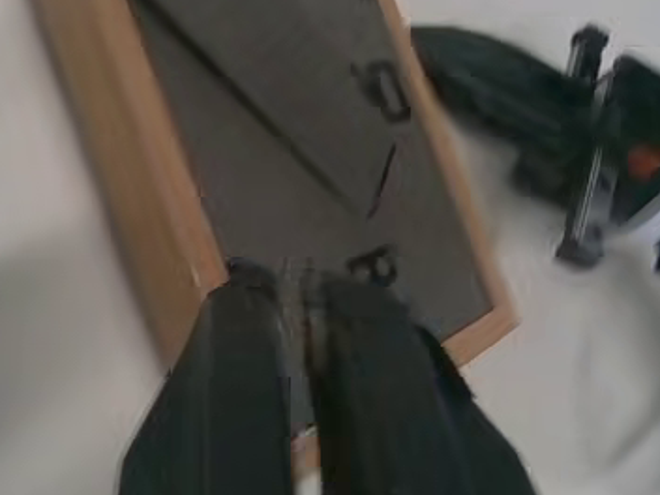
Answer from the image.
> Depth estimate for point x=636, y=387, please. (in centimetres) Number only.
34.7
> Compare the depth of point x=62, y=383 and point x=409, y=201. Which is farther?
point x=409, y=201
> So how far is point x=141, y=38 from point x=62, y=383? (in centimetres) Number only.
7.9
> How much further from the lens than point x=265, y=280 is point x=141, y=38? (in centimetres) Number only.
6.8
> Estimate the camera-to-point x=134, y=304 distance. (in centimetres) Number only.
17.3
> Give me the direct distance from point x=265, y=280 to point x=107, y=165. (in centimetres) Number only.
8.7
